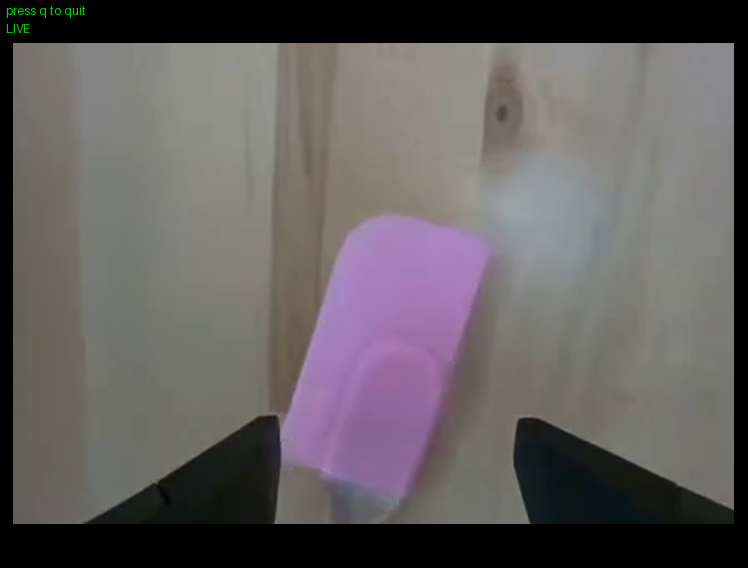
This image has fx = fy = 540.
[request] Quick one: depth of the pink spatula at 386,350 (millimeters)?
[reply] 122 mm.
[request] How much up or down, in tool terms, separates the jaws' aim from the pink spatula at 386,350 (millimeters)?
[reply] 13 mm up.
